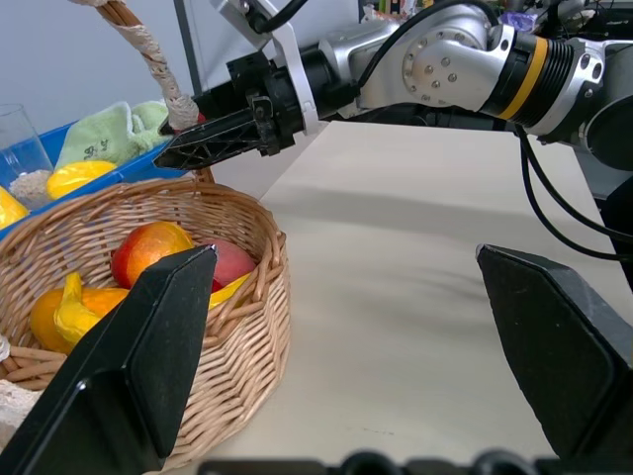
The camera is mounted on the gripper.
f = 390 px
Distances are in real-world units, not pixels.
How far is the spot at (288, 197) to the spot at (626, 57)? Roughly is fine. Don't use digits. thirty-six centimetres
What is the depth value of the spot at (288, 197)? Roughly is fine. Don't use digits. fifty centimetres
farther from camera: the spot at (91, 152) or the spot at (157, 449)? the spot at (91, 152)
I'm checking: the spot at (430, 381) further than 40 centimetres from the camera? no
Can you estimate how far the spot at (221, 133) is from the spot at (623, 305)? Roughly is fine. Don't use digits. thirty-three centimetres
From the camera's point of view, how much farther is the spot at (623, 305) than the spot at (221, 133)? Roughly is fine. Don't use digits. five centimetres
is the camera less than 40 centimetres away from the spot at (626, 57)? yes
